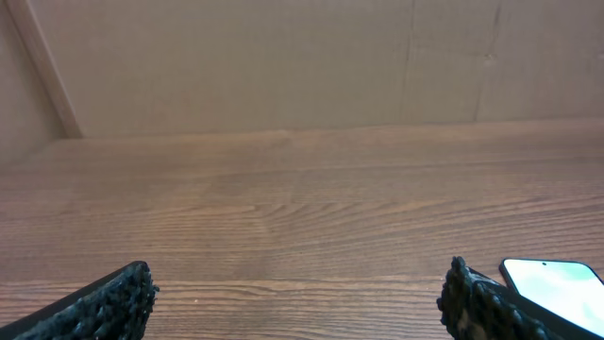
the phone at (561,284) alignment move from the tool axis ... right by 227 millimetres, down by 134 millimetres
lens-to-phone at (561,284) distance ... 266 millimetres
